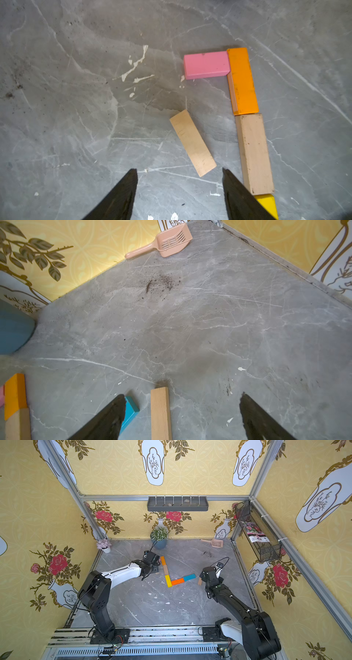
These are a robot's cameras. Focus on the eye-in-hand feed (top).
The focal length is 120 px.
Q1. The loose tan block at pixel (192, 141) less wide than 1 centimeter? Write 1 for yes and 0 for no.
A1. 0

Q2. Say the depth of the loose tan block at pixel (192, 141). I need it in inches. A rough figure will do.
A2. approximately 6 inches

